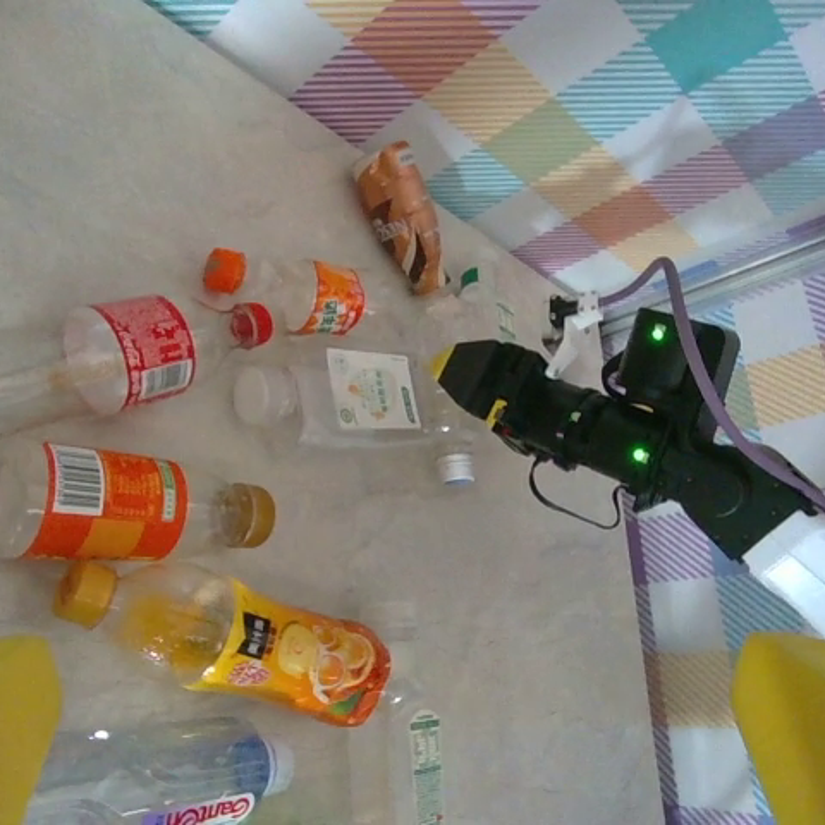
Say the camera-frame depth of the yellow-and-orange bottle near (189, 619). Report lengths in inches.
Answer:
It's 14.3 in away.
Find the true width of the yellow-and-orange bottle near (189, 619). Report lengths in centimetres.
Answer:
I'd put it at 5.9 cm.
